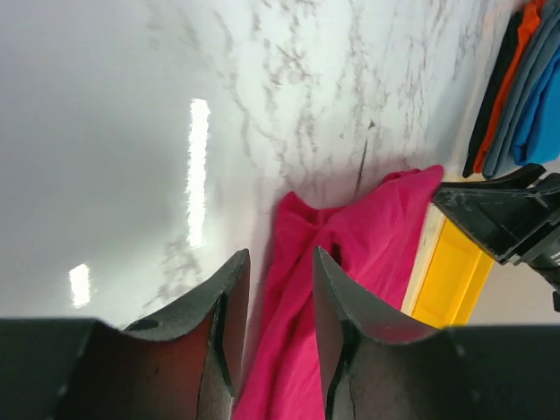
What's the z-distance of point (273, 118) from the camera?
approximately 6.8 inches
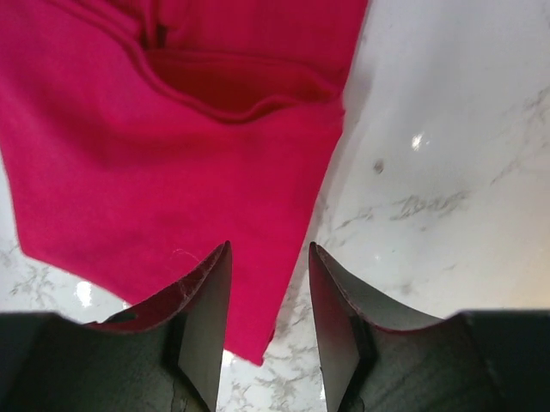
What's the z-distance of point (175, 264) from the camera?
approximately 8.9 inches
